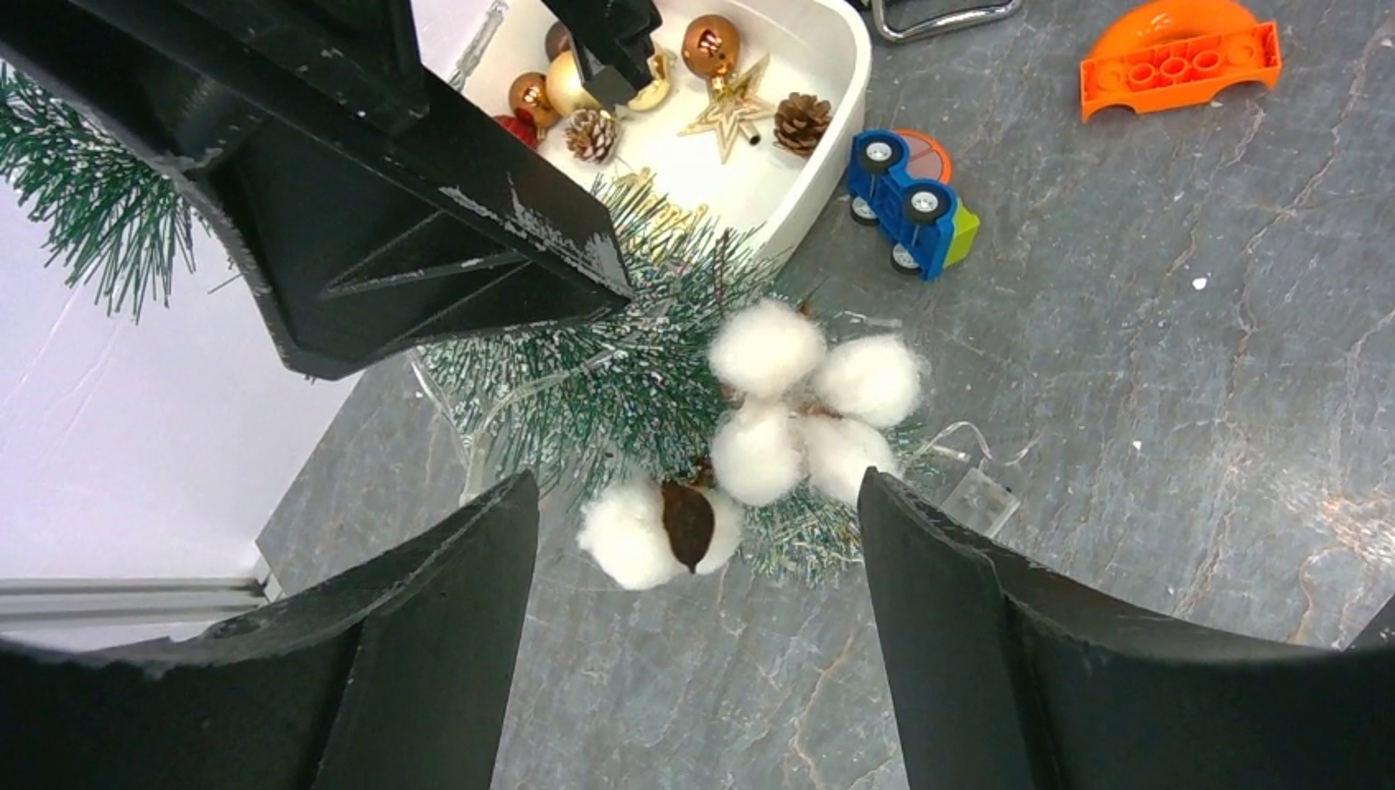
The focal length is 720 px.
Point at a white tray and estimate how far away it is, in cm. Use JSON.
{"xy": [699, 181], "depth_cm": 56.6}
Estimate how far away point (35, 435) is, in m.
0.54
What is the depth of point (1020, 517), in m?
0.41
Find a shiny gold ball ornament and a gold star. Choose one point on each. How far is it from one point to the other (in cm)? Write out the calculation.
Shiny gold ball ornament: pixel (709, 40), depth ≈ 54.9 cm
Gold star: pixel (739, 107), depth ≈ 56.0 cm
Offset in the image plane ≈ 5.3 cm
Depth offset = 56.0 − 54.9 = 1.1 cm
Total distance = √(offset in the image plane² + depth offset²) = √(5.3² + 1.1²) = 5.4 cm
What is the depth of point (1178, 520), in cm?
37.9
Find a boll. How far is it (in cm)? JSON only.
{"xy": [869, 374], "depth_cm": 22.2}
